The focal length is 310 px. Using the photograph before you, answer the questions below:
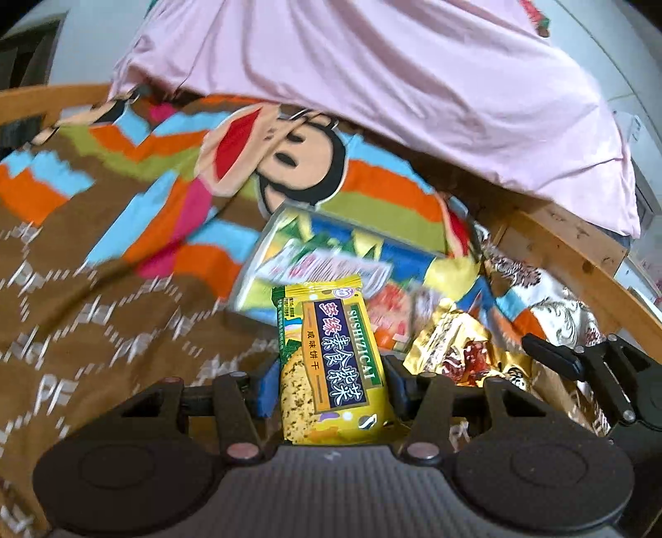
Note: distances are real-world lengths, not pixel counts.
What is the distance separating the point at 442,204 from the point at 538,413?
26.22 inches

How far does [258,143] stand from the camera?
48.7 centimetres

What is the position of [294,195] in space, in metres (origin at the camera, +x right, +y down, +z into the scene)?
(-0.067, -0.159, 0.507)

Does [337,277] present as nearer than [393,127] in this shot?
Yes

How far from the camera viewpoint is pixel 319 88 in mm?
616

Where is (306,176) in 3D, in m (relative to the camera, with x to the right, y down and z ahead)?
(-0.049, -0.203, 0.530)

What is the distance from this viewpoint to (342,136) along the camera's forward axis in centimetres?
60.5

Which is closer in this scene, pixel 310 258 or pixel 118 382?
pixel 118 382

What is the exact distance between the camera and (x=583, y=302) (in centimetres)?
46.3

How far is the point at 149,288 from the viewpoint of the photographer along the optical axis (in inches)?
10.69

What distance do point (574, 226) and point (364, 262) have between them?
54.1 centimetres

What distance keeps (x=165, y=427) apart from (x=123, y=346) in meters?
0.186

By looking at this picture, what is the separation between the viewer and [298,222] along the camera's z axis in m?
0.485

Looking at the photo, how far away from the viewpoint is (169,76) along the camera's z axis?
543 millimetres

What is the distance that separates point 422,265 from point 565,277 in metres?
0.345

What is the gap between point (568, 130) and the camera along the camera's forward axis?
546 mm

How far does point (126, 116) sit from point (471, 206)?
3.173 feet

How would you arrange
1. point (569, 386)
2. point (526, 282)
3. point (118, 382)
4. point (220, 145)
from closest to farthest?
point (118, 382) < point (569, 386) < point (220, 145) < point (526, 282)

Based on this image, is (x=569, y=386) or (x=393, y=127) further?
(x=393, y=127)

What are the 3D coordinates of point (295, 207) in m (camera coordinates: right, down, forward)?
(-0.061, -0.128, 0.479)

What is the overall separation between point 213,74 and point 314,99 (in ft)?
0.946

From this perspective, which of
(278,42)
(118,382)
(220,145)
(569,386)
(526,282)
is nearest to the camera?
(118,382)

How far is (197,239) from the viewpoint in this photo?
0.365m
